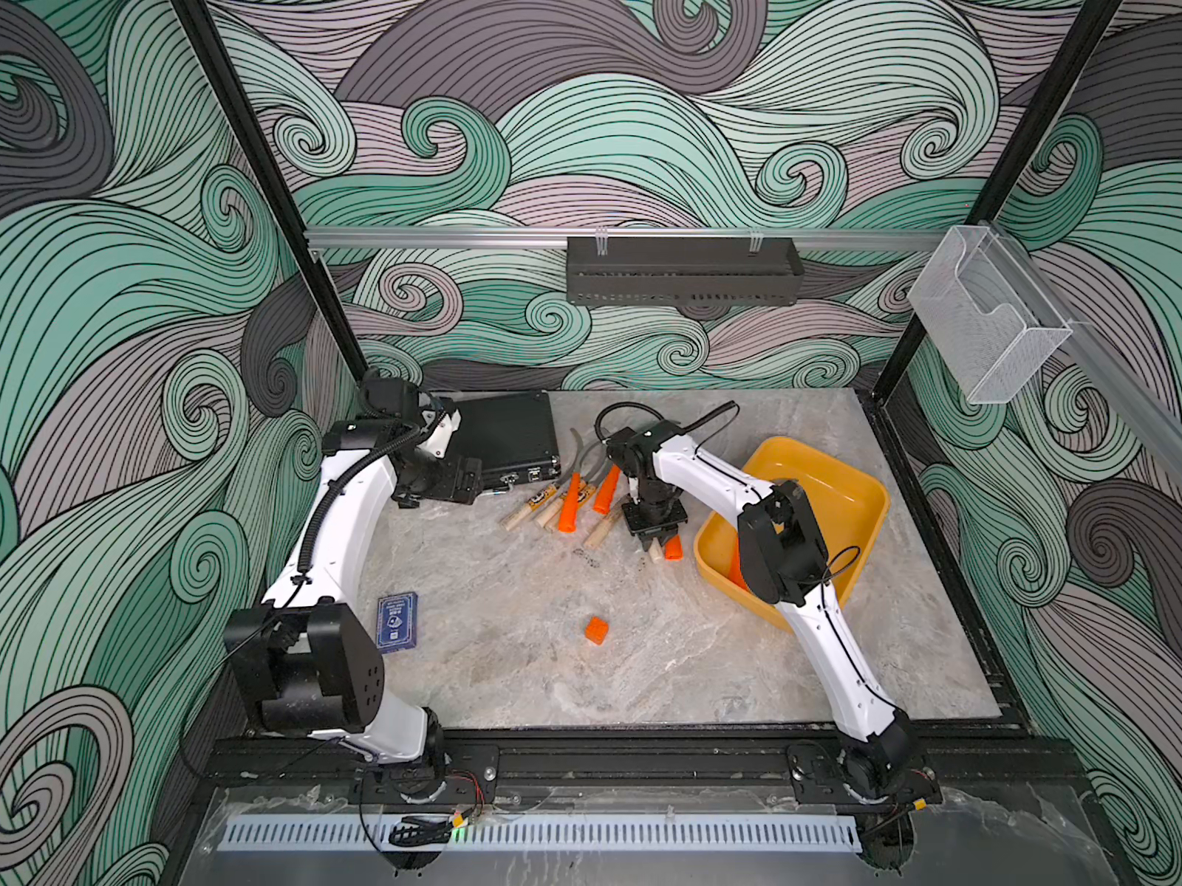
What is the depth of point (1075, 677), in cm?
77.2
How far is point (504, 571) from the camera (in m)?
0.955
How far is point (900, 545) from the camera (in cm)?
99.3
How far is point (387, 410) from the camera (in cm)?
65.0
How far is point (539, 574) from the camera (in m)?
0.955
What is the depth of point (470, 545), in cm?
99.3
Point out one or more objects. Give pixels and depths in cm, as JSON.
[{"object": "black ribbed storage case", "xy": [497, 433], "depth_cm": 123.2}, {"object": "blue card pack", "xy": [396, 613], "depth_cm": 88.2}, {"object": "small orange block", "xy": [595, 629], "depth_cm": 85.9}]
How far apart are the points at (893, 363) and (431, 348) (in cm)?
102.9
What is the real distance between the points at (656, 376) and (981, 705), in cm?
82.9
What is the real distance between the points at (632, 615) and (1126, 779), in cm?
67.8
